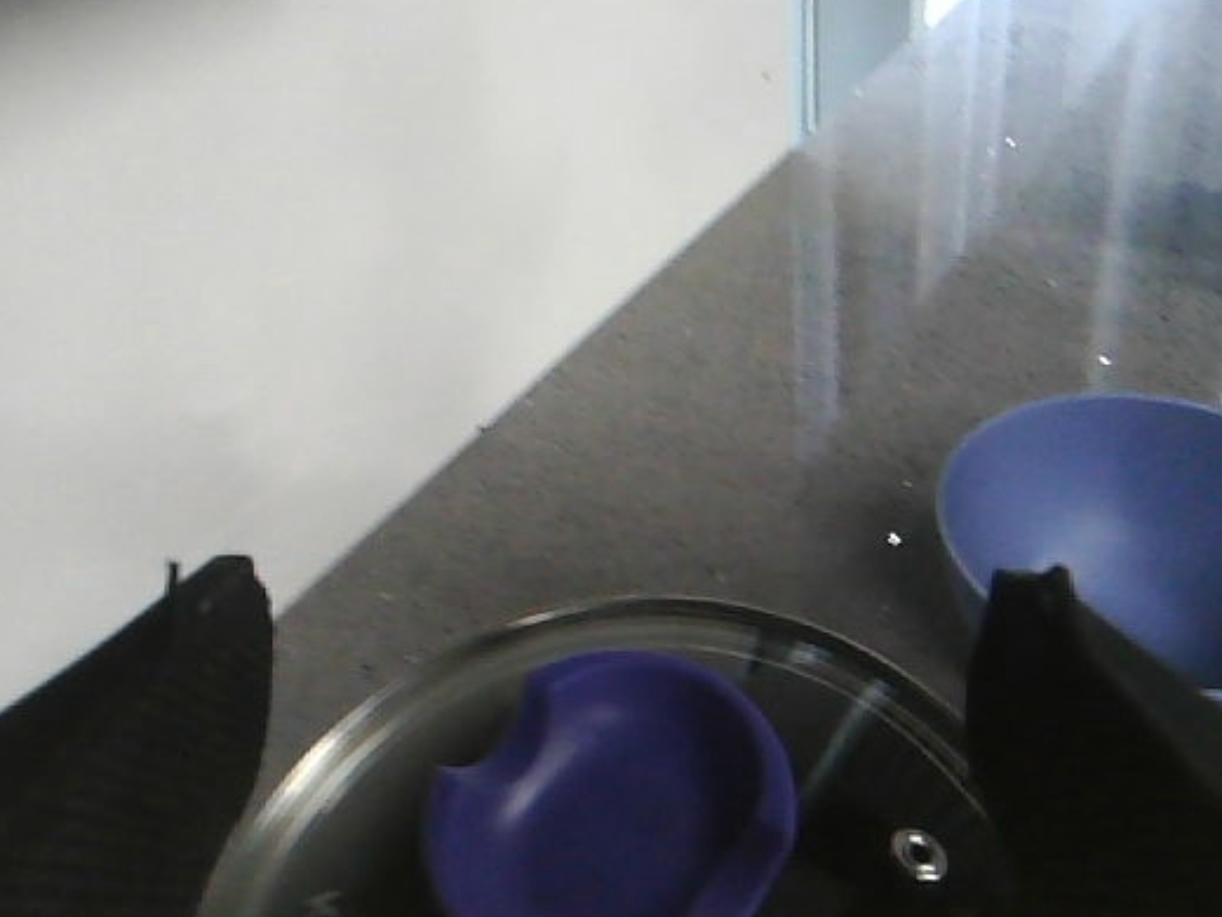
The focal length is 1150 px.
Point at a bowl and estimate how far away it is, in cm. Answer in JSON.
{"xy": [638, 795], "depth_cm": 20.2}
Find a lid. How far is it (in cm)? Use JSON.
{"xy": [894, 833], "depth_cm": 22.2}
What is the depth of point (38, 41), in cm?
34.5
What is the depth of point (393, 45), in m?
0.46
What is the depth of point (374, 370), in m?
0.50
